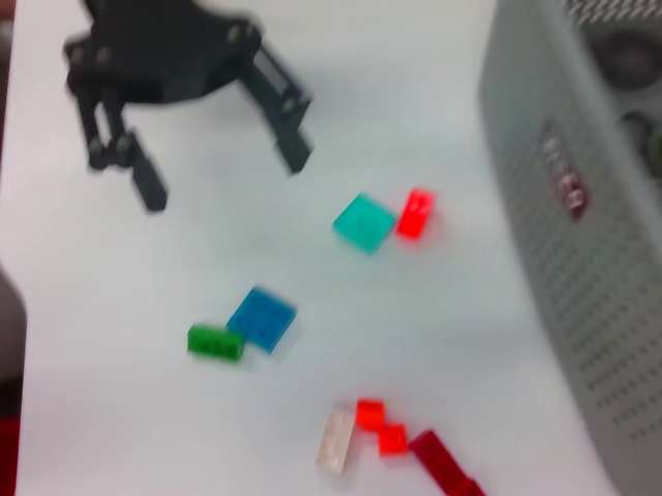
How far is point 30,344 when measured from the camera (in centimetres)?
37.7

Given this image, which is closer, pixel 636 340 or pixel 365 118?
pixel 636 340

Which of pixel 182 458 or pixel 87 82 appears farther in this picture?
pixel 182 458

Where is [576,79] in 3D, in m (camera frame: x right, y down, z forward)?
(0.104, -0.075, 0.274)

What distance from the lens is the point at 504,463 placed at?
0.34 m

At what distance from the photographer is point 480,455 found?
347 mm

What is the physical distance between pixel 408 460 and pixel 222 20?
0.810 feet

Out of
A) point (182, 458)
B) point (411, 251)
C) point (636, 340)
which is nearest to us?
point (636, 340)

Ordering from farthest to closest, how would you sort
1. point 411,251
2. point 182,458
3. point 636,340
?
point 411,251
point 182,458
point 636,340

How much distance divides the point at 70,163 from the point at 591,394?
362 mm

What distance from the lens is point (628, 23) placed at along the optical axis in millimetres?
468

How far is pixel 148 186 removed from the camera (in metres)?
0.30

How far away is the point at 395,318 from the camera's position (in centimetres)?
38.4

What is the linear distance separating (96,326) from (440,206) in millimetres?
231

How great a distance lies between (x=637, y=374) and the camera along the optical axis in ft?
0.91

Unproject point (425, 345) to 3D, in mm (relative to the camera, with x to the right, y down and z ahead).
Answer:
(53, 56, 376)

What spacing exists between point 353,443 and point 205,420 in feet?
0.28

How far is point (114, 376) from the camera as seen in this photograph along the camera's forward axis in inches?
14.52

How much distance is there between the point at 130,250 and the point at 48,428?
0.382 ft

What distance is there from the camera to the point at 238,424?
355 millimetres

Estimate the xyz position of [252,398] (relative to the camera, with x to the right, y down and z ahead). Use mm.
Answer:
(-49, 85, 362)

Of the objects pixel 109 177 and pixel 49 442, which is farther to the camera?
pixel 109 177

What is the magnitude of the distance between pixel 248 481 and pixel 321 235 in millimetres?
157
